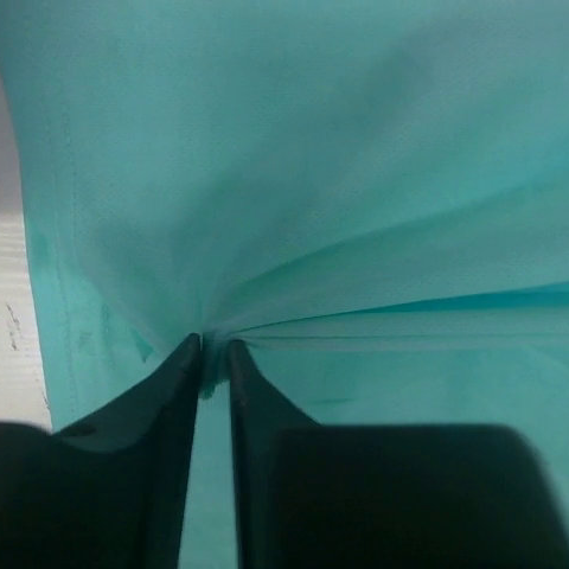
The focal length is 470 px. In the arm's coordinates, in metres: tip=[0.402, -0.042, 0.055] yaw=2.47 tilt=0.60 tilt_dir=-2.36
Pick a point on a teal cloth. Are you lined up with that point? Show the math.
Teal cloth: pixel (358, 189)
Going straight down, the gripper lands at: (209, 306)
Gap right in the picture ~ 0.056 m
Gap up in the picture ~ 0.045 m
Picture right, in the arm's axes = (cos(yaw), sin(yaw)) = (cos(2.47), sin(2.47)) = (-0.783, 0.622)
Picture up, in the arm's axes = (-sin(yaw), cos(yaw)) = (-0.622, -0.783)
Move = gap right * picture right + gap up * picture up = 0.056 * (-0.783, 0.622) + 0.045 * (-0.622, -0.783) = (-0.072, 0.000) m
Goal = tip + move = (0.402, -0.042) + (-0.072, 0.000) = (0.330, -0.042) m
Length of the move = sqrt((-0.072)**2 + 0.000**2) = 0.072 m
Lined up (within 0.02 m)? 0.072 >= 0.02, so no
